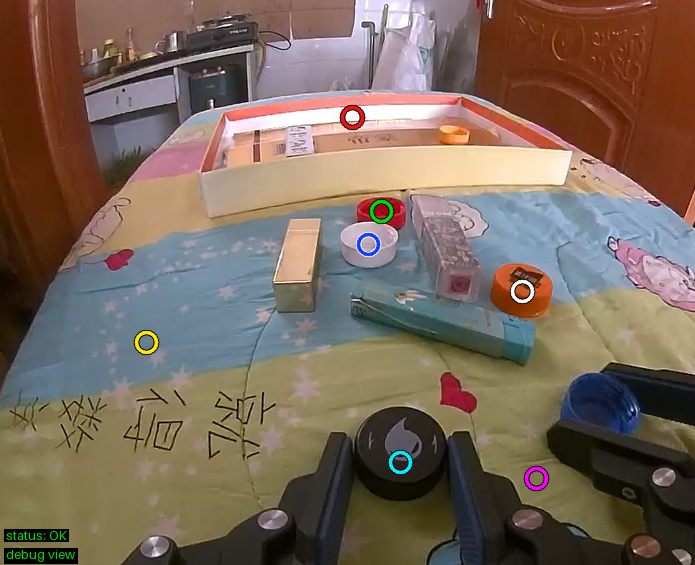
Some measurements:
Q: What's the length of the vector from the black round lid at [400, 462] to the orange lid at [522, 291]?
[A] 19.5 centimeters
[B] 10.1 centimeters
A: B
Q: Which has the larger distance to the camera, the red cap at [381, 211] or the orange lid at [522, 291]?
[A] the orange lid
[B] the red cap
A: B
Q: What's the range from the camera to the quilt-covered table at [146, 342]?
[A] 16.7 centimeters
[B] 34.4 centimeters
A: A
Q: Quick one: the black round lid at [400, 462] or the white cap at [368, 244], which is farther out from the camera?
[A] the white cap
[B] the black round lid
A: A
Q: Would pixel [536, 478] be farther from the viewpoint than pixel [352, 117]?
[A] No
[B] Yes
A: A
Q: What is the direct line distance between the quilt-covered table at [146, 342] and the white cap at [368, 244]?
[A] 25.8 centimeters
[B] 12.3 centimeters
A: B
